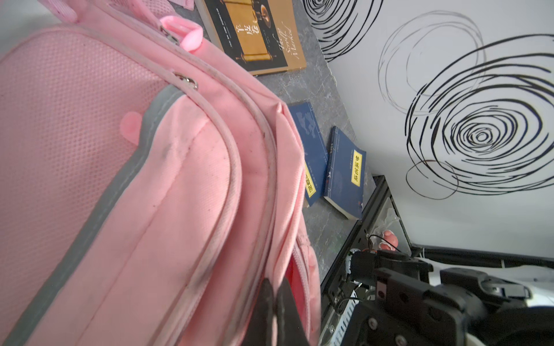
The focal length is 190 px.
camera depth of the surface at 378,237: 52.6 cm
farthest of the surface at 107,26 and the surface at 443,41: The surface at 443,41
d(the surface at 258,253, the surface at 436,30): 56.0 cm
